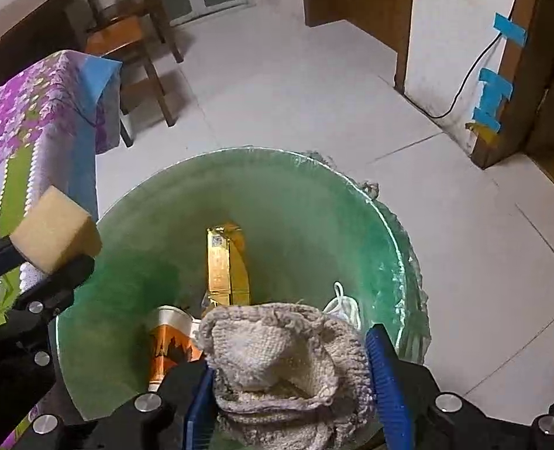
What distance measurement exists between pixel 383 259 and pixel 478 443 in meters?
0.175

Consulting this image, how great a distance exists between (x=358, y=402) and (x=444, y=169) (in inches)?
48.87

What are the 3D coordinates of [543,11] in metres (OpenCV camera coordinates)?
(0.707, -0.599, 0.644)

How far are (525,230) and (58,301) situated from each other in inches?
49.23

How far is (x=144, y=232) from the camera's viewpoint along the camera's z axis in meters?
0.298

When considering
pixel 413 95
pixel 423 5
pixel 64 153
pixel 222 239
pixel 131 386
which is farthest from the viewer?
pixel 413 95

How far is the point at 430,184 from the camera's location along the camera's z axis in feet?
3.759

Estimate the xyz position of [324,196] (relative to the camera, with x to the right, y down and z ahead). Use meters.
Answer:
(0.036, -0.022, 0.275)

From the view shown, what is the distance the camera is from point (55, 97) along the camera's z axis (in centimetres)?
42.0

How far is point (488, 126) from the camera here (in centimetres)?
101.8

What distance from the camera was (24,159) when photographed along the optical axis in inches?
13.21

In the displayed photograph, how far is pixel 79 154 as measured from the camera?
1.381 ft

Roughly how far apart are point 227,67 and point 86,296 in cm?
172.7

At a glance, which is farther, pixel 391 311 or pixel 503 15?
pixel 503 15

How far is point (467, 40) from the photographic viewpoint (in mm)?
925

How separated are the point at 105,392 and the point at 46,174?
234 millimetres

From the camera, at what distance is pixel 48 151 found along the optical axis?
1.135ft

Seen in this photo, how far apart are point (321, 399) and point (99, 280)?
0.230 metres

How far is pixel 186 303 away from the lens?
1.154 ft

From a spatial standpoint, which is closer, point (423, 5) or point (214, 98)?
point (423, 5)

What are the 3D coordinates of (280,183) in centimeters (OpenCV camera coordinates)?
(0.3, -3.4, 29.2)

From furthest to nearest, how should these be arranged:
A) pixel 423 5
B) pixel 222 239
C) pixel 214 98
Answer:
pixel 214 98, pixel 423 5, pixel 222 239
